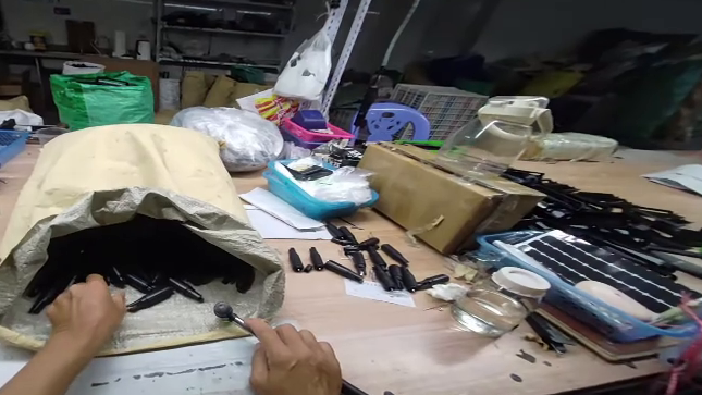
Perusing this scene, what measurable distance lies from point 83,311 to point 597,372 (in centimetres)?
68.5

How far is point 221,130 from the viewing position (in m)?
0.92

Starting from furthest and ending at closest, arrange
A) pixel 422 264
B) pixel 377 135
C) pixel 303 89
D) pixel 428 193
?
pixel 377 135
pixel 303 89
pixel 428 193
pixel 422 264

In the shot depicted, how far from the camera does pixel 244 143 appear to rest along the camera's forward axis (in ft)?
3.03

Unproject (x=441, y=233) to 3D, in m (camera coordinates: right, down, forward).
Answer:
(0.164, 0.098, 0.820)

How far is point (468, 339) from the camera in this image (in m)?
0.60

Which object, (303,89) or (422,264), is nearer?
(422,264)

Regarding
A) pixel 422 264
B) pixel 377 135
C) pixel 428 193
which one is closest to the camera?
pixel 422 264

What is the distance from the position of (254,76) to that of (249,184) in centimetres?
324.6

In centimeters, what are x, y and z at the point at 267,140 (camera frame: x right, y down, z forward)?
(-23.4, -22.6, 100.5)

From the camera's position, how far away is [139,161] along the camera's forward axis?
504 millimetres

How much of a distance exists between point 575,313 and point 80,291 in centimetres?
74.8

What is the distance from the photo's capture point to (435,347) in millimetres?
555

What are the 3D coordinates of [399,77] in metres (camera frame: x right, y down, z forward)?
(0.507, -1.996, 4.978)

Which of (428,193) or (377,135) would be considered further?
(377,135)

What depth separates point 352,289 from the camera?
0.62m

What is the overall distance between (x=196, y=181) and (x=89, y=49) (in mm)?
4676

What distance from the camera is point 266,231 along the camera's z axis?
71.9 cm

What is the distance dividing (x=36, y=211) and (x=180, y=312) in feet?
0.95

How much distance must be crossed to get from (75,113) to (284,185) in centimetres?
89.7

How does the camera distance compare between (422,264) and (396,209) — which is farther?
(396,209)

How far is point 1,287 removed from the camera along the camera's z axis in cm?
28.3

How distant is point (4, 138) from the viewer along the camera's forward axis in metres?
0.74
